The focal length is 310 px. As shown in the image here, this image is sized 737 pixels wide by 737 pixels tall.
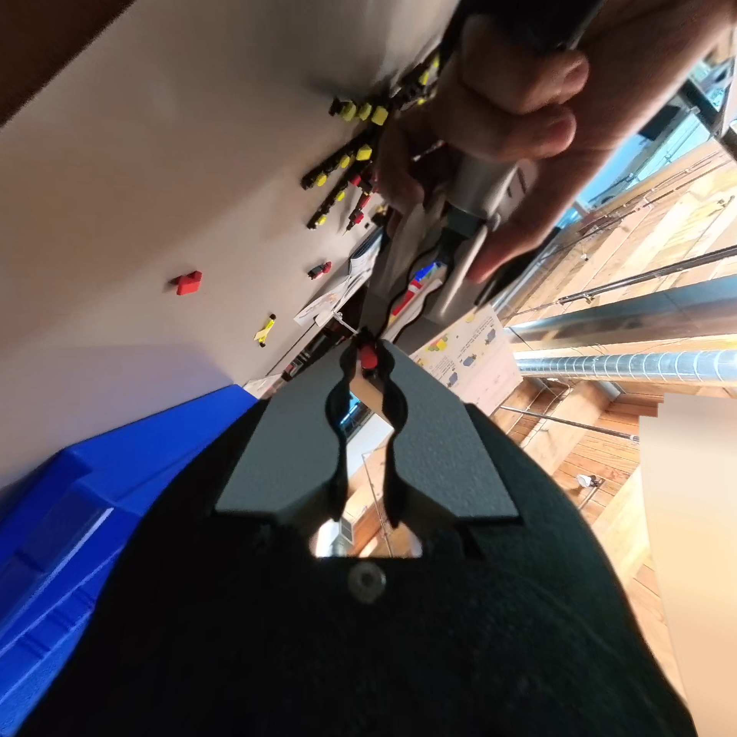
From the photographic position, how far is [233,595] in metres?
0.048

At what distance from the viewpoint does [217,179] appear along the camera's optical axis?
13.9 centimetres

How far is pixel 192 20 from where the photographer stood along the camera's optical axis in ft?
0.288

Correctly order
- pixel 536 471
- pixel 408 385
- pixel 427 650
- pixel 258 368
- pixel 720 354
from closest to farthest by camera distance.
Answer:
1. pixel 427 650
2. pixel 536 471
3. pixel 408 385
4. pixel 258 368
5. pixel 720 354

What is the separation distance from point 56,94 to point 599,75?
0.590 feet

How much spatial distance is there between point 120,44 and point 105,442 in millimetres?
234

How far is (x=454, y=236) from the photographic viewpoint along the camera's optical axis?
17.1 centimetres

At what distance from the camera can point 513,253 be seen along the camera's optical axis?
16.3cm

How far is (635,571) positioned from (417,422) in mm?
3420

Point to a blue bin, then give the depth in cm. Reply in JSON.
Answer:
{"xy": [80, 498], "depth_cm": 18.3}

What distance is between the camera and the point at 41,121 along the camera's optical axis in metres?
0.077

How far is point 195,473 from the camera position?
0.072m

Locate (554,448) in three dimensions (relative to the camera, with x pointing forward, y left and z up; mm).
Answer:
(3539, -2124, -920)

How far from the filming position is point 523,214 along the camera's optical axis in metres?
0.161

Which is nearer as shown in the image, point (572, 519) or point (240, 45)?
point (572, 519)

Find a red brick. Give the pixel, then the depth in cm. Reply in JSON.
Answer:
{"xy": [188, 283], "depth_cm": 16.7}

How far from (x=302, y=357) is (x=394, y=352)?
361.4 centimetres

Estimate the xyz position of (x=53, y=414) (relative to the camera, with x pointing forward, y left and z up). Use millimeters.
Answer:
(165, 169, -25)

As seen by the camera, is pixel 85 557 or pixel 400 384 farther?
pixel 85 557

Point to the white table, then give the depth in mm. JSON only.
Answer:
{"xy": [159, 159], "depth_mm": 110}
